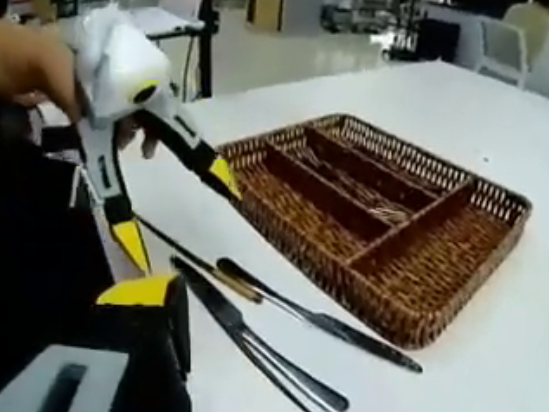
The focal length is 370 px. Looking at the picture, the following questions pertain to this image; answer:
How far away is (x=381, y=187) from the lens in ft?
1.558

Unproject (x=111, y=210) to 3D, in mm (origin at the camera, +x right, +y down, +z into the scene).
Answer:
(-136, 10, 284)

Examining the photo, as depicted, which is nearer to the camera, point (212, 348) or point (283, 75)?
point (212, 348)

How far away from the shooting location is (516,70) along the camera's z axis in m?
1.670

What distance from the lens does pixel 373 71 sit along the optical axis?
986 millimetres

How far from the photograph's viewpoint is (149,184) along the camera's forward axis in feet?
1.691

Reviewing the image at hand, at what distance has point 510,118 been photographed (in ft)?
2.376

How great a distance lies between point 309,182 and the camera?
0.464 meters

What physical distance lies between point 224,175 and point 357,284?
0.518ft

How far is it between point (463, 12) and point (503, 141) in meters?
3.623

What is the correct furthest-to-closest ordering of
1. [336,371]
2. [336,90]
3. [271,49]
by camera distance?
[271,49] → [336,90] → [336,371]

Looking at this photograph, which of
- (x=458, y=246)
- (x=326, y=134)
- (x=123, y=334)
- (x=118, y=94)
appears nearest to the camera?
(x=123, y=334)

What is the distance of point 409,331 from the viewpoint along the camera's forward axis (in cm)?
28.4

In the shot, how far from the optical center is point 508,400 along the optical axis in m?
0.238

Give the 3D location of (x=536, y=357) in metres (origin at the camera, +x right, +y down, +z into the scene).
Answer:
(0.226, 0.162, 0.263)

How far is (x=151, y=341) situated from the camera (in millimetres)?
87

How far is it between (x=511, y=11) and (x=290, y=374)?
2408mm

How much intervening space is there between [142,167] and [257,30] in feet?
16.240

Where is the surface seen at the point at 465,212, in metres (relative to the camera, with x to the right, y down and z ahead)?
(0.250, 0.015, 0.442)

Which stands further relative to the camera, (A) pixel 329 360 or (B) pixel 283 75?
(B) pixel 283 75

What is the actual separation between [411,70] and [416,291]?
2.933 ft

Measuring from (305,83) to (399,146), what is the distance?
1.382 ft

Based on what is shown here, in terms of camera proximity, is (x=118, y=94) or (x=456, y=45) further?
(x=456, y=45)
